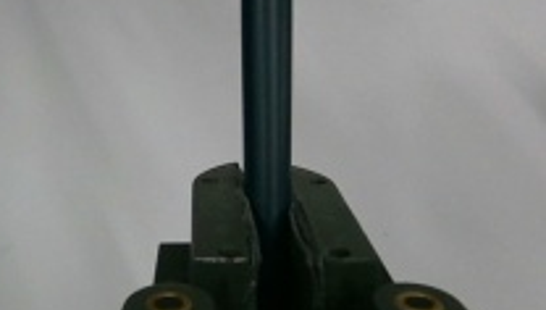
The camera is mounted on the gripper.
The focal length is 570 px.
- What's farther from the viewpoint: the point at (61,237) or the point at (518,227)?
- Probably the point at (518,227).
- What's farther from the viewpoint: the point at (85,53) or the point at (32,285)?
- Probably the point at (85,53).
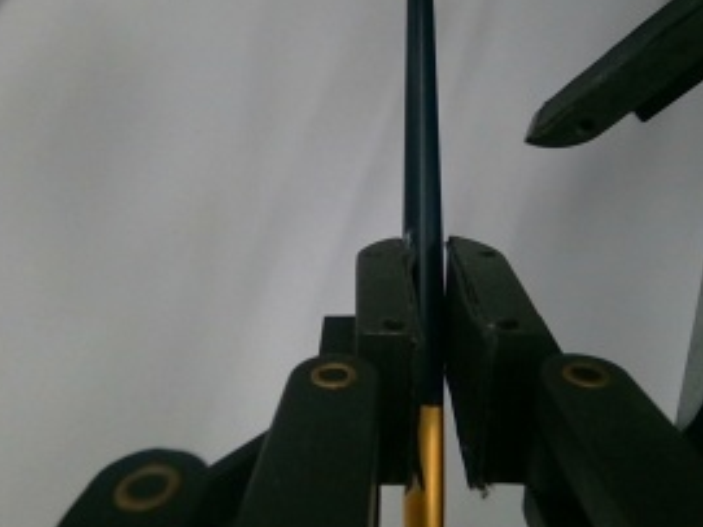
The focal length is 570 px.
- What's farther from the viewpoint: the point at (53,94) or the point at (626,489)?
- Probably the point at (53,94).
